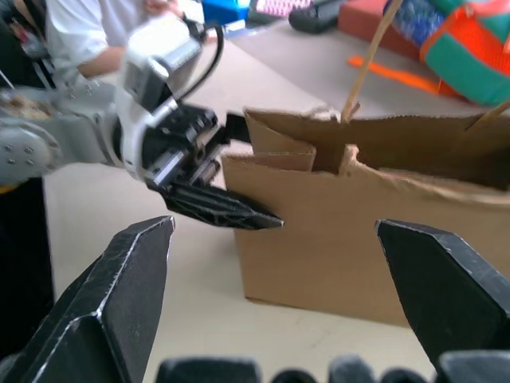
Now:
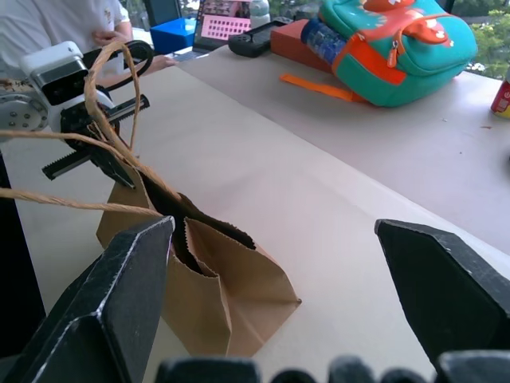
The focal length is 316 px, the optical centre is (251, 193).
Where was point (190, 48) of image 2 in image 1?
[243, 22]
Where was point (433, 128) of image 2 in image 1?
out of view
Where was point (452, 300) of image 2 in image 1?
on the gripper
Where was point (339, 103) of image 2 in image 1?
[422, 95]
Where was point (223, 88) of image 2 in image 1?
[280, 67]
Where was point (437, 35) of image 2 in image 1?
out of view
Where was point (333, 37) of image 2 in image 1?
[428, 11]
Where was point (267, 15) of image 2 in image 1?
out of view
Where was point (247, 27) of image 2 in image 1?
[308, 2]
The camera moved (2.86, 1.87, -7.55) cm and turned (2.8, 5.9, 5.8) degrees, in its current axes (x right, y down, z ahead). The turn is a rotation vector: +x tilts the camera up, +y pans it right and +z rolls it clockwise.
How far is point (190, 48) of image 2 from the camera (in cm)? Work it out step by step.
Match in image 1: (243, 22)
Lens distortion: small
With the camera's turn undone = (243, 22) rotated by (-2.8, -5.9, -5.8) degrees = (195, 43)
Shift in x = 195 - 190 = 5 px, too small to triangulate
Depth ≈ 115.9 cm
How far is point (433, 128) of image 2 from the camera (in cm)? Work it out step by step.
Match in image 1: out of view, so can't triangulate
Depth ≈ 47.3 cm
